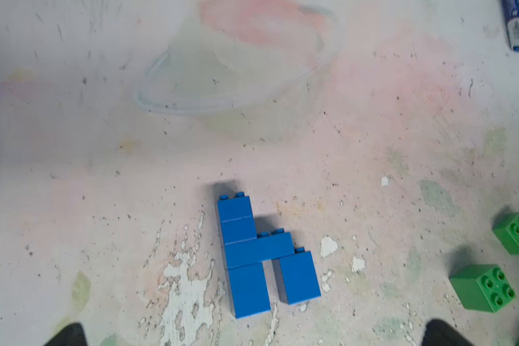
left/right distance from the fingertips to the green square brick seen at [480, 283]
Right by 0.219 m.
How far must the end effector move forward until its tips are level with the green square brick seen at [480, 283]?
0.171 m.
How far forward of the tool tip is the blue lego assembly seen at [250, 249], along the tool axis?
0.170 m.
